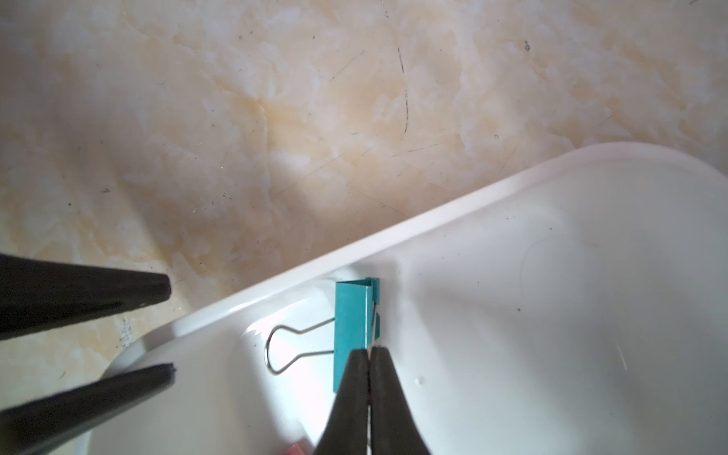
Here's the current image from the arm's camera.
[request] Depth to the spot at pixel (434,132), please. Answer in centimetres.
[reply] It's roughly 15.1 centimetres from the lens.
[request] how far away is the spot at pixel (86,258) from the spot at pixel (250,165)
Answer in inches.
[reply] 4.6 inches or so.
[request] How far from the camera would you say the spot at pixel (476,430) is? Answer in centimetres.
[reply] Somewhere near 14.1 centimetres.
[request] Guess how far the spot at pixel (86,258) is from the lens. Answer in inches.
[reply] Looks like 6.3 inches.
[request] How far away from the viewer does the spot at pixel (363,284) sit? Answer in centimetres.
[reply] Estimated at 12.6 centimetres.
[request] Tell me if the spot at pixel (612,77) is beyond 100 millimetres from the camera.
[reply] Yep
